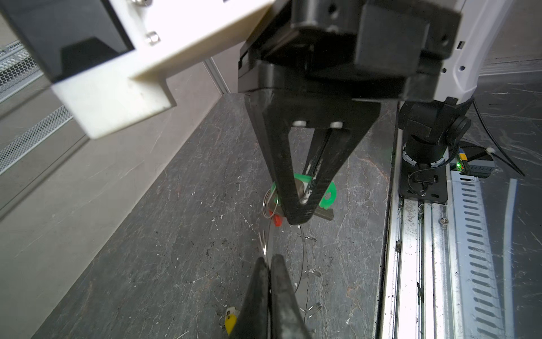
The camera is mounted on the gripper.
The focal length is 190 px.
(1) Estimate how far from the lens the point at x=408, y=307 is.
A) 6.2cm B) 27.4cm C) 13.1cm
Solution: B
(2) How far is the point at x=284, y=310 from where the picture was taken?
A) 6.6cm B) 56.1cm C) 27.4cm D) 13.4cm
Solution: A
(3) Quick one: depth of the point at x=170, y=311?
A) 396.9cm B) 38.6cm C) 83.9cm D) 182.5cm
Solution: B
